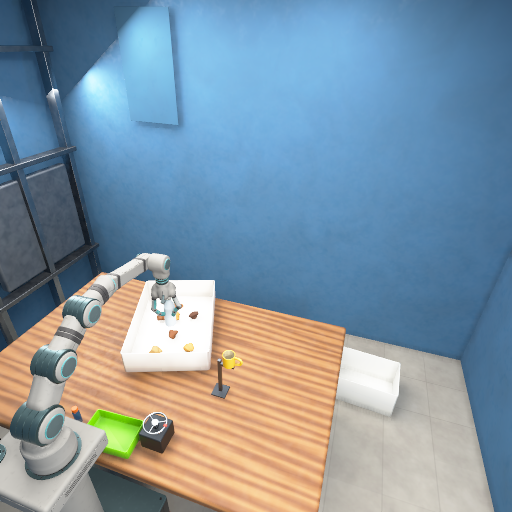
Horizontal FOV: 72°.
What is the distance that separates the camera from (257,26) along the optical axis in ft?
6.927

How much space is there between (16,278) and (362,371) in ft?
8.765

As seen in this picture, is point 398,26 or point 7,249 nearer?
point 398,26

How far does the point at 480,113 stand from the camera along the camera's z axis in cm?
198.0

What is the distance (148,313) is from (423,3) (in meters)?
2.253

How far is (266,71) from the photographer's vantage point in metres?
2.217

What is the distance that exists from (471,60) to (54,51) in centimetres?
276.4

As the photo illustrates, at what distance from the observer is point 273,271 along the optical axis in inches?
116.31

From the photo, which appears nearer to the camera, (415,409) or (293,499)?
(293,499)

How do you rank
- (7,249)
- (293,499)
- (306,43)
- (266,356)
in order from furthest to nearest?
(7,249), (306,43), (266,356), (293,499)

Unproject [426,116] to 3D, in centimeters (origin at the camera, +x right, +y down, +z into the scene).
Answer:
(99.8, -81.7, 206.8)

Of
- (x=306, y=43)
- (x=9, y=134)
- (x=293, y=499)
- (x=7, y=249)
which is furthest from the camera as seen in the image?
(x=7, y=249)

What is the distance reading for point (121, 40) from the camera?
236.9 centimetres

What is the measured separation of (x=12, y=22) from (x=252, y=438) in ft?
9.821

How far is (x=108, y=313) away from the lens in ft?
6.914

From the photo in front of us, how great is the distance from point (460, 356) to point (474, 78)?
79.25 inches

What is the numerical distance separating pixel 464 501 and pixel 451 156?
6.422 feet

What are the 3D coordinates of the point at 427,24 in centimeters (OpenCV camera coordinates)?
(90.5, -122.1, 186.2)

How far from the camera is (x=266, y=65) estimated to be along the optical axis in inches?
86.62

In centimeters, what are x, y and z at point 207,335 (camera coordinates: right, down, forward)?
(-27.0, 44.2, 196.4)

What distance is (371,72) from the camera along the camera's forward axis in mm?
2046

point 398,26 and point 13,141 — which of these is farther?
point 13,141

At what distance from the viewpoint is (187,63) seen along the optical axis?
2343mm
